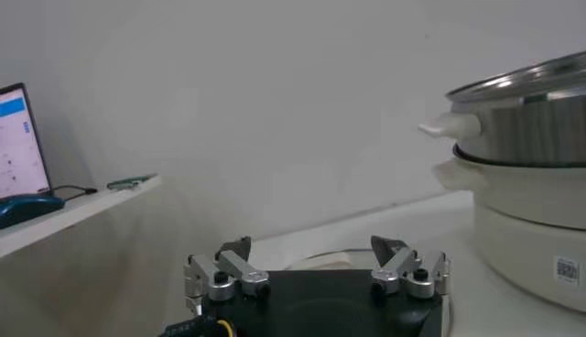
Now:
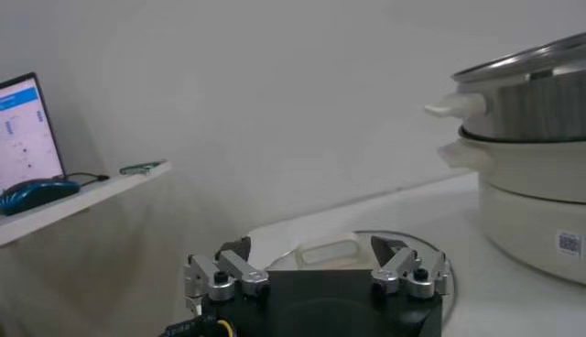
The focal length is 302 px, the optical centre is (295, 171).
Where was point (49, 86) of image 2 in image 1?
[38, 95]
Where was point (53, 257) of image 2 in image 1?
[37, 272]
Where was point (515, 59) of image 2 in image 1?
[507, 78]
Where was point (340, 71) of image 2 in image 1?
[334, 86]
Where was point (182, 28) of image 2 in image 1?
[175, 41]
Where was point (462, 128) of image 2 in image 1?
[457, 147]
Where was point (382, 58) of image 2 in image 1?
[376, 73]
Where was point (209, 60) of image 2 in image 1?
[202, 73]
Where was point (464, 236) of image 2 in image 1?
[459, 257]
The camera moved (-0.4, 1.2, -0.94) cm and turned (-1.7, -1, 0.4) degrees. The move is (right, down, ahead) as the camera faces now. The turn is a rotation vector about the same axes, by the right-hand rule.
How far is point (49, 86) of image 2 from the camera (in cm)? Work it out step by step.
Match in image 1: (38, 95)
Lens distortion: small
Corrected for the turn = (38, 95) rotated by (1.7, 1, -0.4) degrees = (44, 88)
Disparity in x = 44 - 49 = -5 px, too small to triangulate
Depth: about 70.4 cm
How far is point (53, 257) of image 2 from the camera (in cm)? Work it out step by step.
Match in image 1: (37, 272)
Lens distortion: small
Corrected for the turn = (37, 272) rotated by (1.7, 1, -0.4) degrees = (49, 262)
Disparity in y = 262 - 257 = 5 px, too small to triangulate
Depth: about 81.3 cm
